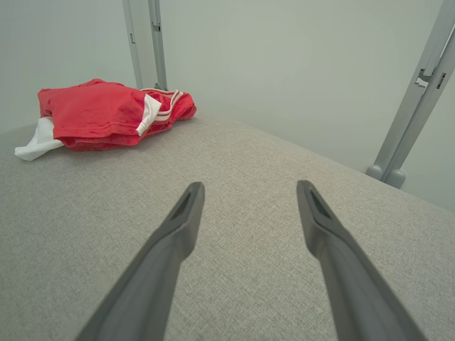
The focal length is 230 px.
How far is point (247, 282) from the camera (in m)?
0.201
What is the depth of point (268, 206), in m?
0.279
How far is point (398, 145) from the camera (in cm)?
59.3
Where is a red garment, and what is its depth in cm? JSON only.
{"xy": [95, 108], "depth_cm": 33.2}
